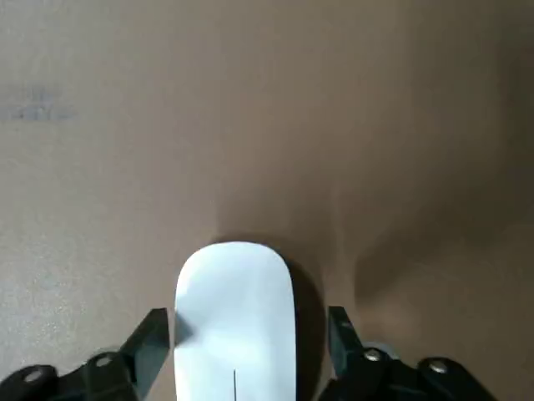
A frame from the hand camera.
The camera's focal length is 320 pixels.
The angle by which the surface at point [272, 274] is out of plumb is 74 degrees.
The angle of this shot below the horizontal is 87 degrees.
